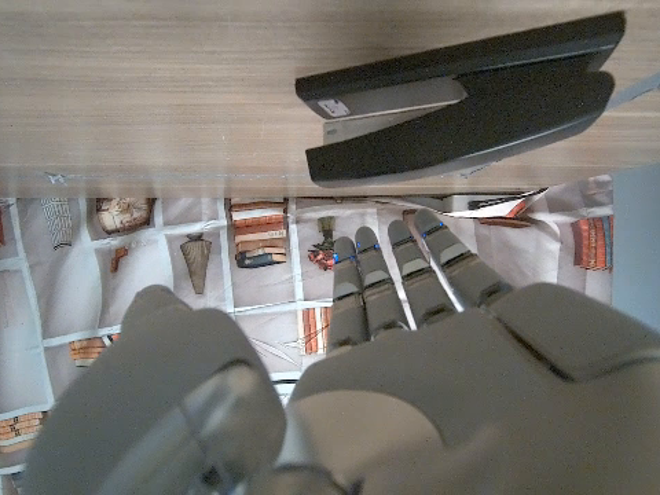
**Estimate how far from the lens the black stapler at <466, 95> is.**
~15.0cm

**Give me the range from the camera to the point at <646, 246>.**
~137.0cm

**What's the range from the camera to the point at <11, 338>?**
~82.4cm

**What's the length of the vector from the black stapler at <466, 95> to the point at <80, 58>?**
~19.8cm

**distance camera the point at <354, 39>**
~14.5cm

